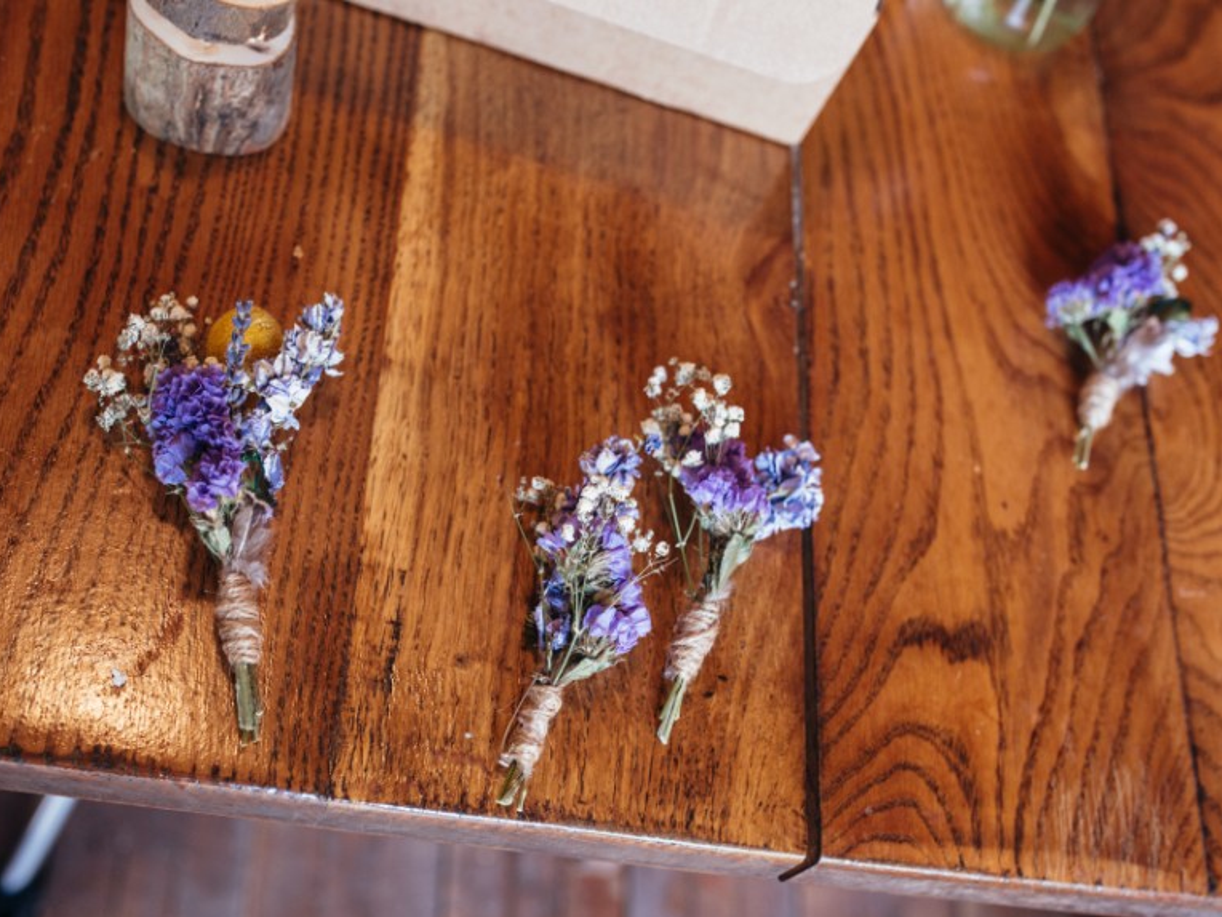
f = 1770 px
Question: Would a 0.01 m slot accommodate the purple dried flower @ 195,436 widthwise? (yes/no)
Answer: No

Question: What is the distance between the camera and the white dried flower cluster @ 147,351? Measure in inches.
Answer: 19.0

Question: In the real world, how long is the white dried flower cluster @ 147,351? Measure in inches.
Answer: 1.7

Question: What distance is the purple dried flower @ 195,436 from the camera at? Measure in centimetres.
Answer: 45.8

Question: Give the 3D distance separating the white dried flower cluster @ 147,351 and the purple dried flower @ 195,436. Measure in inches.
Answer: 1.5

